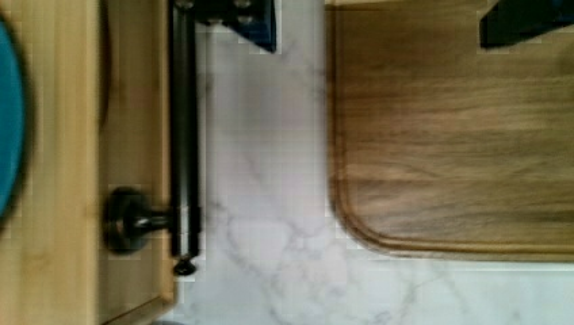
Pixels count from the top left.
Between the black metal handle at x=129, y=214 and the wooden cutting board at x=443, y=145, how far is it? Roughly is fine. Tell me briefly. Straight line: 25 cm.
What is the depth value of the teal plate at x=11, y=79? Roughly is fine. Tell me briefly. 26 cm.
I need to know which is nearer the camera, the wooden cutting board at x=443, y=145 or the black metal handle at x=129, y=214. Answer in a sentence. It's the black metal handle.
